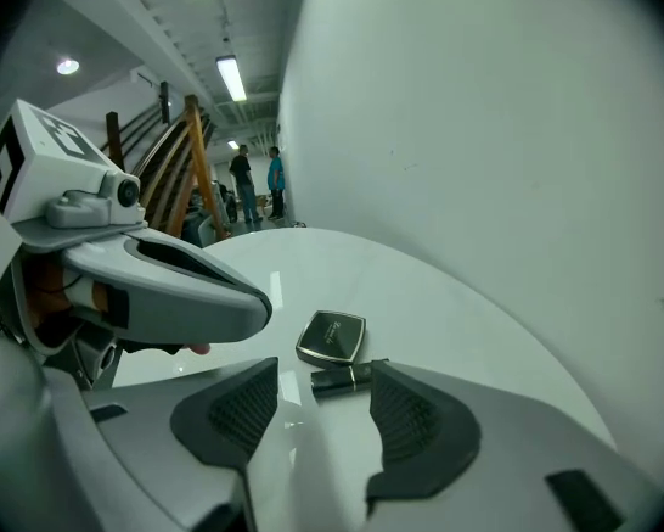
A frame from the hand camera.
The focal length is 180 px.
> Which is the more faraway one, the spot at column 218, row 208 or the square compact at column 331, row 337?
the spot at column 218, row 208
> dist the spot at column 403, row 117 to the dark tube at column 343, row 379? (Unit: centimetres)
48.3 cm
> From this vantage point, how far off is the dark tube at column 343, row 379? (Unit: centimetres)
14.6 cm
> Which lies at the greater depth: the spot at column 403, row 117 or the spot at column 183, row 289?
the spot at column 403, row 117
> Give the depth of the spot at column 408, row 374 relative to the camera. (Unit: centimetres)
7.6 cm
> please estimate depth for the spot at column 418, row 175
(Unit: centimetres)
34.1 cm
